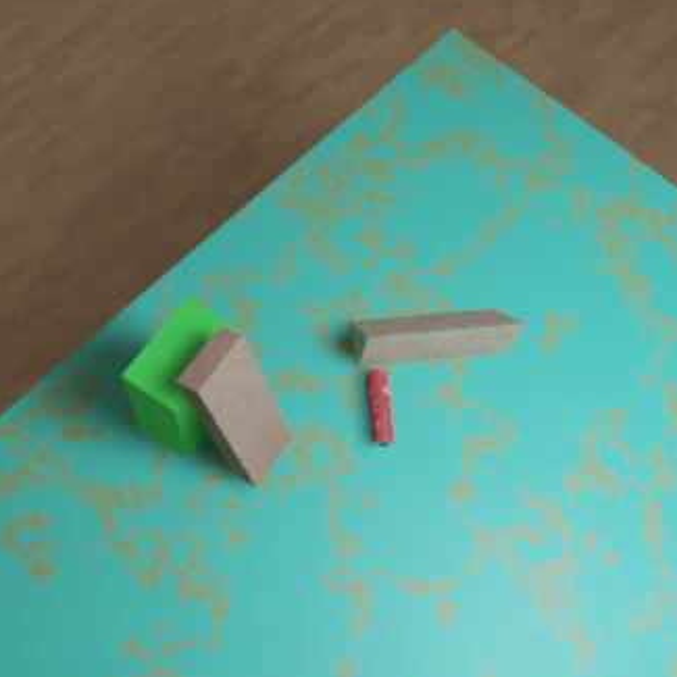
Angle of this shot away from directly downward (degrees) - 25°
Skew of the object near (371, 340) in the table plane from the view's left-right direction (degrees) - 8°
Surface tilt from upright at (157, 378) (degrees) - 90°
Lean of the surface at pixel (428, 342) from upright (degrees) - 1°
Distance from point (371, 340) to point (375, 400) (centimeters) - 6 cm
